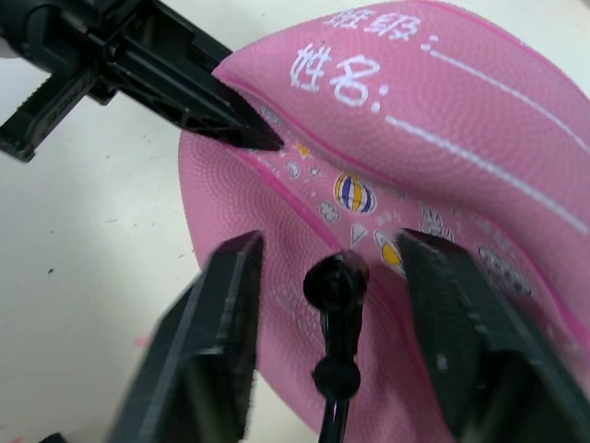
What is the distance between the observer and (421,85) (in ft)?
0.271

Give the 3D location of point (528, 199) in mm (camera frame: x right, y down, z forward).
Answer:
(47, -3, 72)

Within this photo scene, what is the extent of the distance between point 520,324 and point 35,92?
0.158 m

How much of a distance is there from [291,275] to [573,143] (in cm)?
9.8

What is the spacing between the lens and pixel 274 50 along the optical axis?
115 millimetres

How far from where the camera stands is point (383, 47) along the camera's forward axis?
91mm

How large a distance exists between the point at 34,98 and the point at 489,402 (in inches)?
6.23

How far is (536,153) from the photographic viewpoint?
73 mm

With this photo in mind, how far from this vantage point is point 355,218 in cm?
14.1

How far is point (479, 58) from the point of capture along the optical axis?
0.085 metres

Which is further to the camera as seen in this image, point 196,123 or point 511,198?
point 196,123

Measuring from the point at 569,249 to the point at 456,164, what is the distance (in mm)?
27

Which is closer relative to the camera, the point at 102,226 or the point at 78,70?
the point at 78,70

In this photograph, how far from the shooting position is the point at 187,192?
0.154 meters

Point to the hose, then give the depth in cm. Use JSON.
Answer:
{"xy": [336, 368], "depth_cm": 9.7}

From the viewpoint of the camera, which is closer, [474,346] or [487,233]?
[474,346]

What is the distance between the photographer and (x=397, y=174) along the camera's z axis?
0.088 meters

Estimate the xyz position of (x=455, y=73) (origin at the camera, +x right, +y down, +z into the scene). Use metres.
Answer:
(0.037, -0.033, 0.083)
